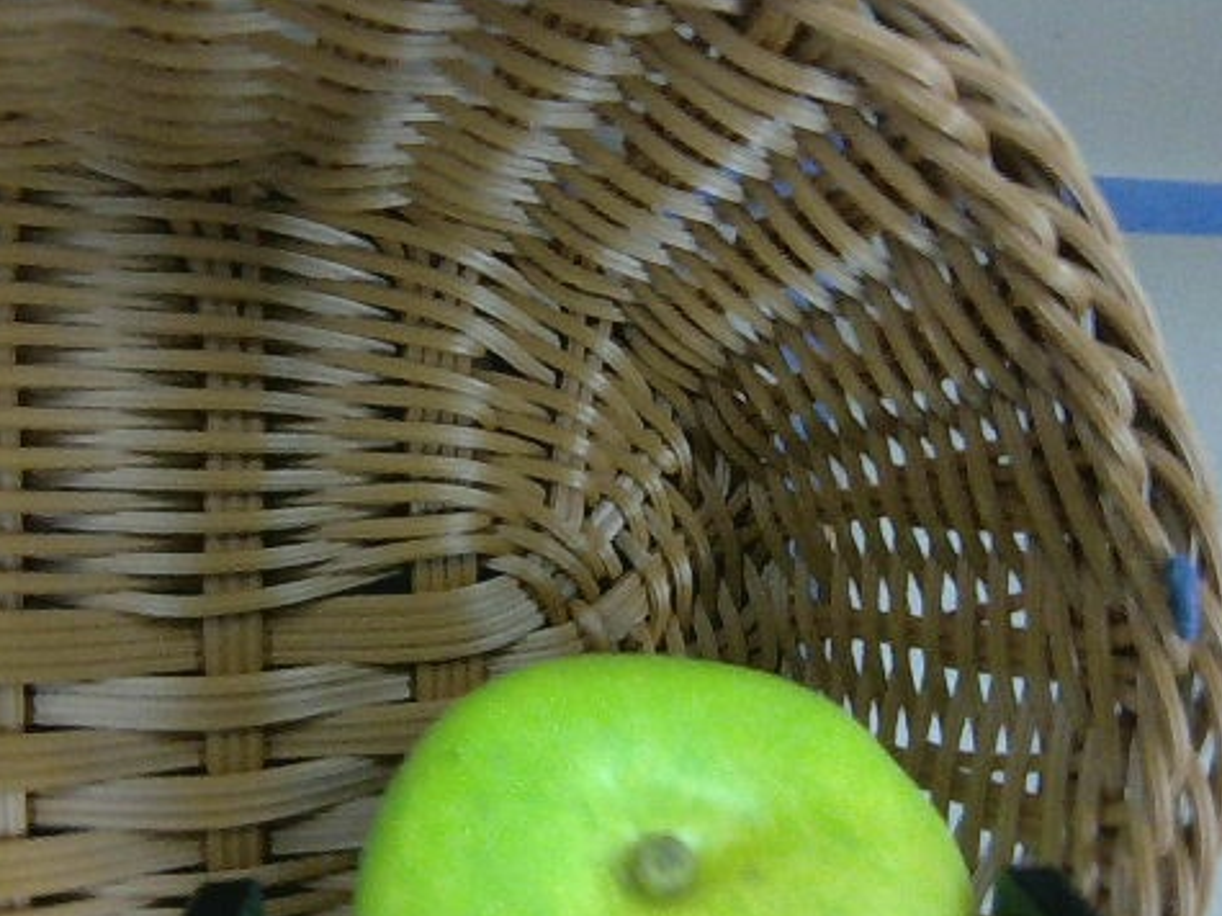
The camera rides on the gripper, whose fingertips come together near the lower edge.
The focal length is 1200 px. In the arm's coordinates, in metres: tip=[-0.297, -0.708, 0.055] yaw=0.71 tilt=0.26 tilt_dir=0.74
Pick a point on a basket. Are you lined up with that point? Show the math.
Basket: at (289, 297)
Where the gripper would land: (620, 901)
Gap right in the image ~ -0.039 m
Gap up in the image ~ 0.082 m
Image right, in the arm's axes = (cos(yaw), sin(yaw)) = (cos(0.71), sin(0.71)) = (0.758, 0.652)
Image up, in the arm's axes = (-sin(yaw), cos(yaw)) = (-0.652, 0.758)
Move = gap right * image right + gap up * image up = -0.039 * (0.758, 0.652) + 0.082 * (-0.652, 0.758) = (-0.083, 0.037) m
Goal = tip + move = (-0.297, -0.708) + (-0.083, 0.037) = (-0.380, -0.671) m
Length of the move = sqrt((-0.083)**2 + 0.037**2) = 0.091 m
Lined up (within 0.02 m)? 0.091 >= 0.02, so no
